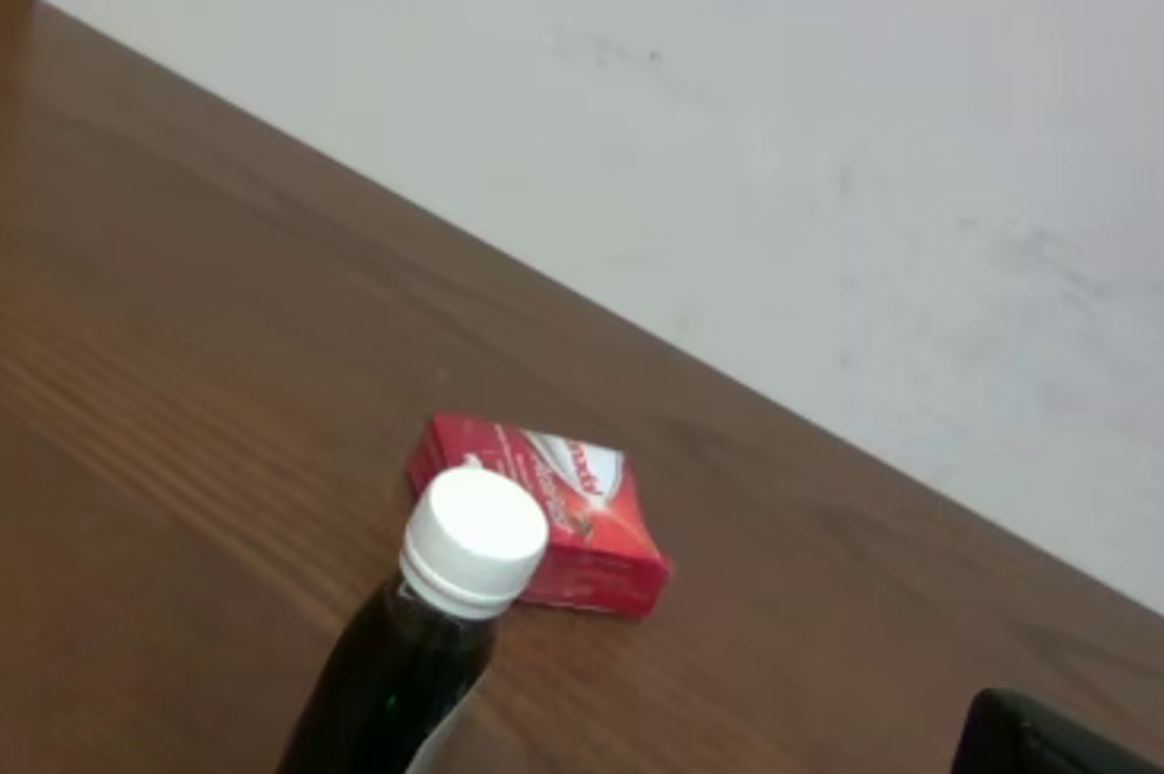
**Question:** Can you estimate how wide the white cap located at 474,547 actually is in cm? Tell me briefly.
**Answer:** Something like 2.9 cm.

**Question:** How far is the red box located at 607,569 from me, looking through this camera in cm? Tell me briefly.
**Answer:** About 37.6 cm.

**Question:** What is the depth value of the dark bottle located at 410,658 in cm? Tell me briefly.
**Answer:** About 22.9 cm.

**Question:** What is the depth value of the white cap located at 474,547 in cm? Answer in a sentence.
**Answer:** It's 21.7 cm away.

